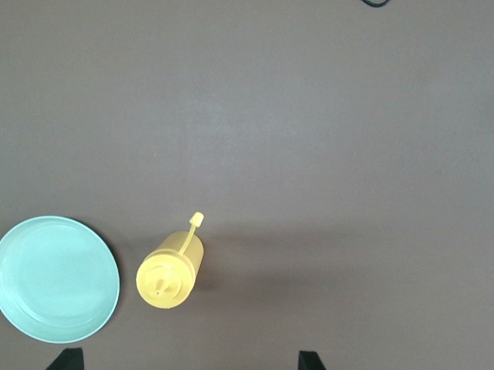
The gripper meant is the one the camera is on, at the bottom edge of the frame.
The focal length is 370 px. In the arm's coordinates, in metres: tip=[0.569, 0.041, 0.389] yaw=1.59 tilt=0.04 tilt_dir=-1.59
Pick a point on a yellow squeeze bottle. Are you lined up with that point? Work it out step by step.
Yellow squeeze bottle: at (166, 275)
Spot straight below the gripper: (219, 237)
Offset right in the image: about -0.051 m
Offset up in the image: about -0.016 m
Image right, in the arm's axes = (cos(yaw), sin(yaw)) = (cos(1.59), sin(1.59)) = (-0.019, 1.000)
Image up, in the arm's axes = (-sin(yaw), cos(yaw)) = (-1.000, -0.019)
Move = offset right * image right + offset up * image up = -0.051 * (-0.019, 1.000) + (-0.016) * (-1.000, -0.019) = (0.017, -0.051) m
Goal = tip + move = (0.569, 0.041) + (0.017, -0.051) = (0.586, -0.010) m
Length of the move = sqrt(0.017^2 + (-0.051)^2) = 0.054 m
Lined up (within 0.02 m)? 0.054 >= 0.02, so no
